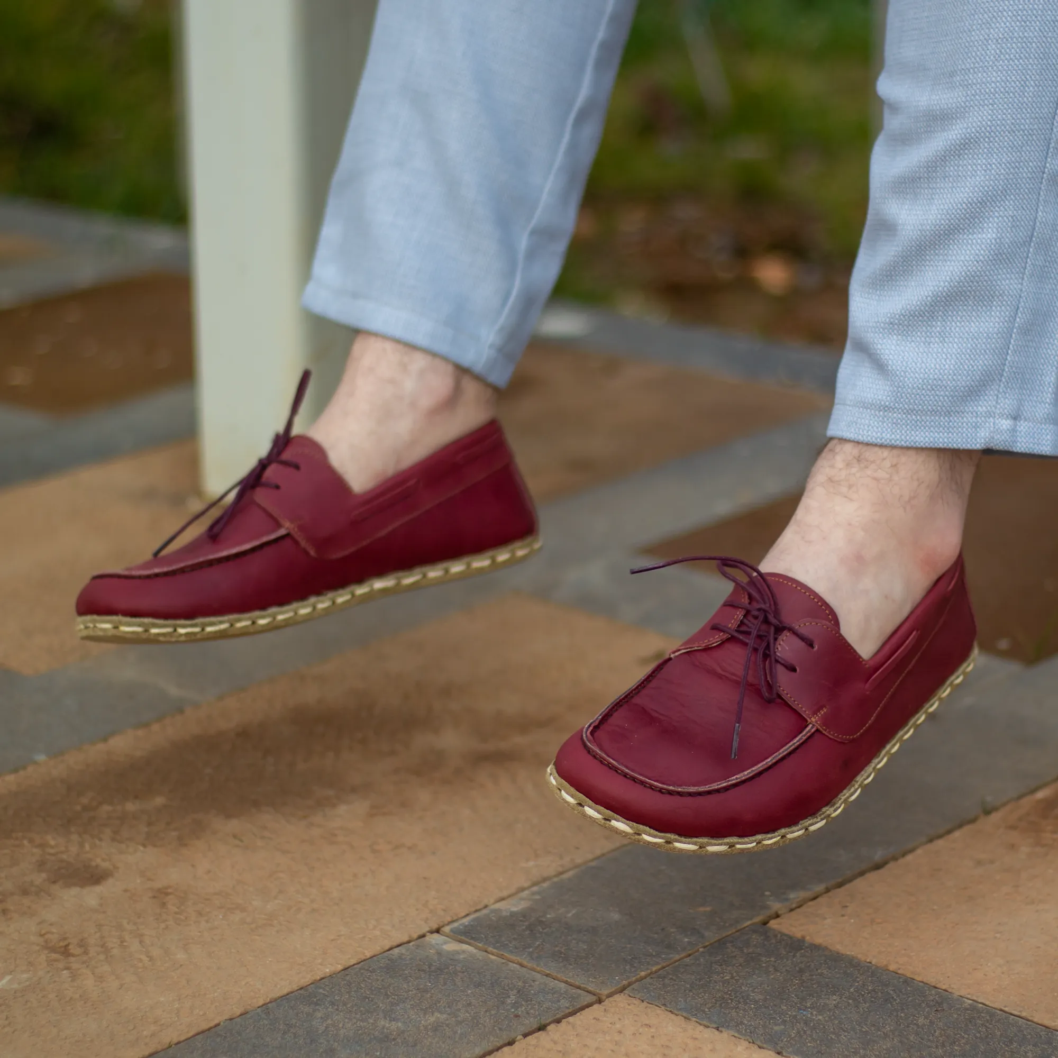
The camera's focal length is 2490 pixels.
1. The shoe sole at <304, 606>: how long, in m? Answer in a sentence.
Measured end to end, the shoe sole at <304, 606> is approximately 0.27 m.
